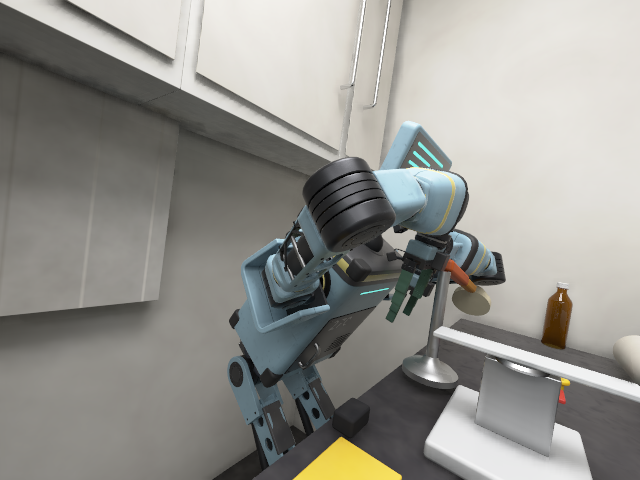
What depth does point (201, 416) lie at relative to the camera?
1.202 meters

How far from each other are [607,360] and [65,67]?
168.3 cm

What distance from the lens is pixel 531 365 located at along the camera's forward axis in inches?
15.32

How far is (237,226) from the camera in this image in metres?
1.220

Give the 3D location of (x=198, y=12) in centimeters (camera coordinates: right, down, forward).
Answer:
(-28.4, -53.1, 67.2)

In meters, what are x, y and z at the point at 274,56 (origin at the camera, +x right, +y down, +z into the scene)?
(-0.134, -0.540, 0.846)

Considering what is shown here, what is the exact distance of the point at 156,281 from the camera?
0.909 metres

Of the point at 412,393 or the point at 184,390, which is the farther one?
the point at 184,390

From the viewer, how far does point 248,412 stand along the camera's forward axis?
0.858m

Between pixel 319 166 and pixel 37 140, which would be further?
pixel 319 166

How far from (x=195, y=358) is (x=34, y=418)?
1.506 ft

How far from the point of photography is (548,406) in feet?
1.267

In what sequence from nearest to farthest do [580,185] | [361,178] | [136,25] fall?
[361,178] < [136,25] < [580,185]

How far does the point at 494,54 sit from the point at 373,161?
0.636 m

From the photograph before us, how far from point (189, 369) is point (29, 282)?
0.632 metres

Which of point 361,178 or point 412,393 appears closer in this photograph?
point 361,178

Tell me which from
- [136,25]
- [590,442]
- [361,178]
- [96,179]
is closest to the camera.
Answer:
[361,178]

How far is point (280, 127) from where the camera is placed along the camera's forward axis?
36.07 inches

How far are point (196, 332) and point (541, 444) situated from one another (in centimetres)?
108.6

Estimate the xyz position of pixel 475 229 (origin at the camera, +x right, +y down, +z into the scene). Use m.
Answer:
(0.645, -0.044, 1.193)

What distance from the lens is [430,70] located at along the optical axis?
4.407 ft

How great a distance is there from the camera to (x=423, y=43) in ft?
4.497

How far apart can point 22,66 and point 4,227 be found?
0.354 m
